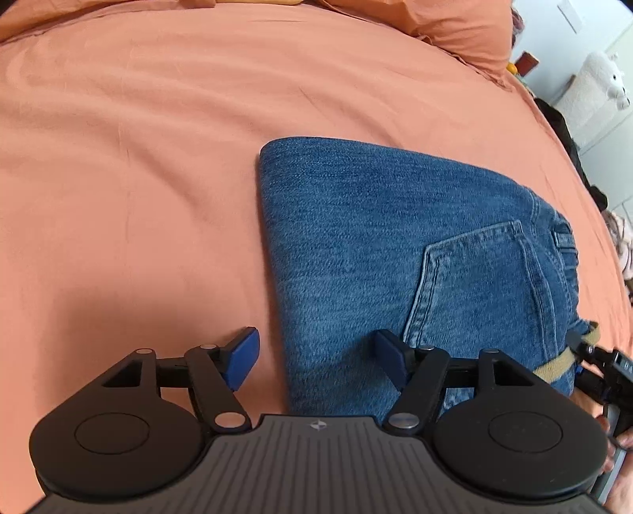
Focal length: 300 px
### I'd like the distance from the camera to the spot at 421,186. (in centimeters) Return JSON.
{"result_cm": 17.0}

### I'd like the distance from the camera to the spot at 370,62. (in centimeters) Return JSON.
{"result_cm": 30.2}

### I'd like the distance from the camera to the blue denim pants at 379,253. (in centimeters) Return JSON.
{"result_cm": 15.4}

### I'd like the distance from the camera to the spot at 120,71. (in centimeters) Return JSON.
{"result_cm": 16.0}

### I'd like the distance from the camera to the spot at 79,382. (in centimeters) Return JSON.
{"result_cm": 10.1}

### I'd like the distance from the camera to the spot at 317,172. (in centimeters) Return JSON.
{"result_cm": 15.9}

